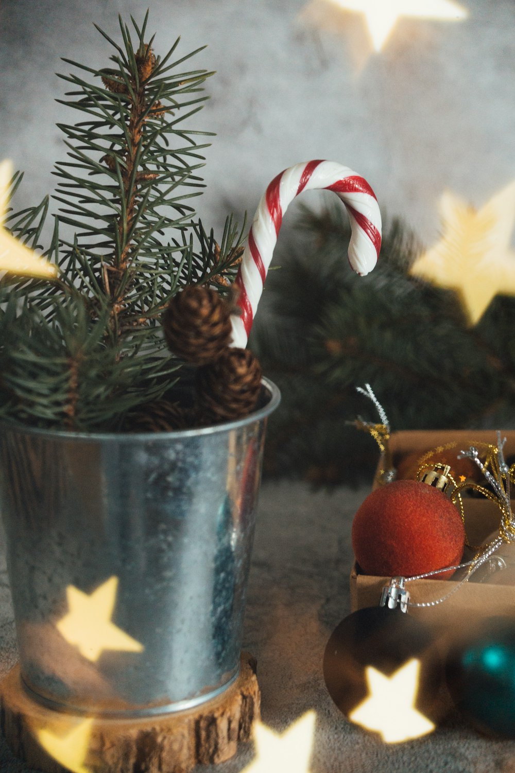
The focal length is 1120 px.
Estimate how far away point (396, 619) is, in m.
0.467
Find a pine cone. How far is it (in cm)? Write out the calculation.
Pixel: (197, 324)
Opposite edges: (197, 284), (198, 364)
Size in the image = √((198 − 197)² + (364 − 284)²) = 80 px
Real size ≈ 3.0 cm
Distance = focal length × real size / size in the image = 1120 × 3.0 / 80 = 42.0 cm
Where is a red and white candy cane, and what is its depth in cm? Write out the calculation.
Pixel: (274, 220)
Opposite edges: (232, 318), (362, 178)
Size in the image = √((362 − 232)² + (318 − 178)²) = 191 px
Real size ≈ 8.1 cm
Distance = focal length × real size / size in the image = 1120 × 8.1 / 191 = 47.5 cm
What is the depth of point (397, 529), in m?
0.499
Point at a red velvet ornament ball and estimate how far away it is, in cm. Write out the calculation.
Pixel: (408, 531)
Opposite edges: (352, 533), (464, 529)
Size in the image = √((464 − 352)² + (533 − 529)²) = 112 px
Real size ≈ 5.0 cm
Distance = focal length × real size / size in the image = 1120 × 5.0 / 112 = 50.0 cm
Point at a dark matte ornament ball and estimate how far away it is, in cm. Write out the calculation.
Pixel: (382, 654)
Opposite edges: (325, 652), (441, 662)
Size in the image = √((441 − 325)² + (662 − 652)²) = 116 px
Real size ≈ 4.8 cm
Distance = focal length × real size / size in the image = 1120 × 4.8 / 116 = 46.3 cm
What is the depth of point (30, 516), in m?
0.444
